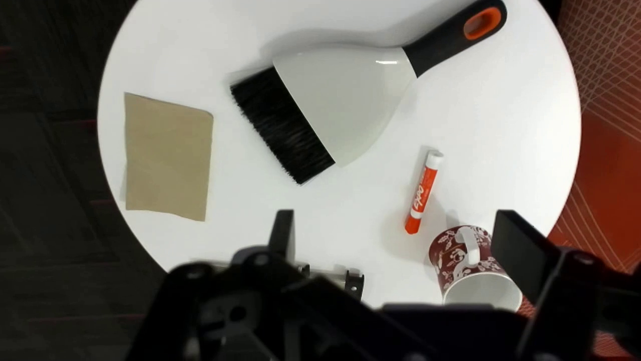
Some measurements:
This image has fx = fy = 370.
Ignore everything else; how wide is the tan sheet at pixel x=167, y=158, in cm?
10.8cm

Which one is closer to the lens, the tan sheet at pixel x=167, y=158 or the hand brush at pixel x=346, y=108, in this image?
the hand brush

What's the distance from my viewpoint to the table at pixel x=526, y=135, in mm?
433mm

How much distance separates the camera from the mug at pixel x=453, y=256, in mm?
455mm

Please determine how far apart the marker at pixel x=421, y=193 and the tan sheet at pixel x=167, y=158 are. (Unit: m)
0.326m

